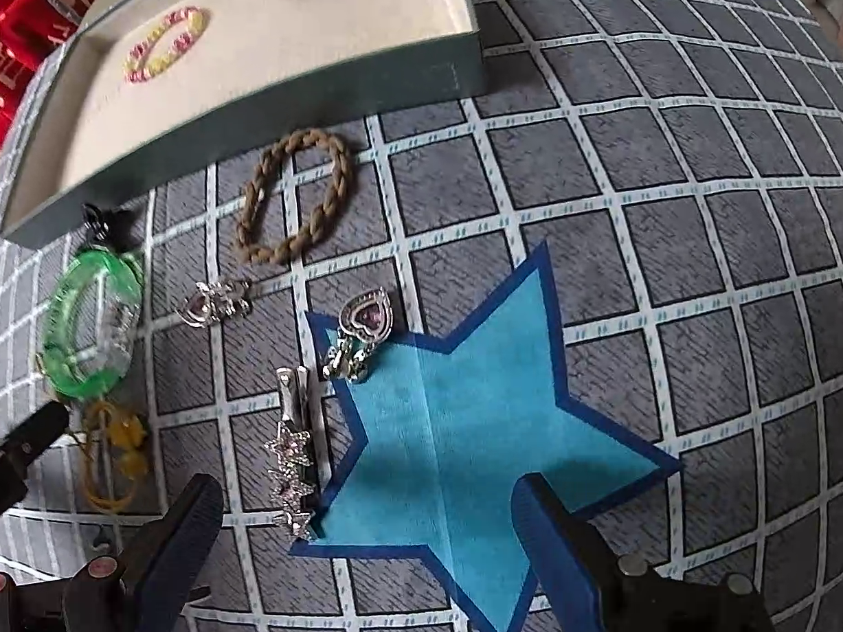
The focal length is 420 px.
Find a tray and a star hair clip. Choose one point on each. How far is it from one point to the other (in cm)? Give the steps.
Tray: pixel (382, 34), depth ≈ 15.5 cm
Star hair clip: pixel (294, 477), depth ≈ 14.6 cm
Offset across the image ≈ 20.1 cm
Depth offset = 15.5 − 14.6 = 0.9 cm
Distance = √(offset across the image² + depth offset²) = √(20.1² + 0.9²) = 20.1 cm
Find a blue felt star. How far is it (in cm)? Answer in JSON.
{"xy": [451, 418], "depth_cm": 13.3}
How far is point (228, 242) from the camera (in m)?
0.167
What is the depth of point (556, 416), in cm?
12.4
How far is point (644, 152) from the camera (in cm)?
11.9
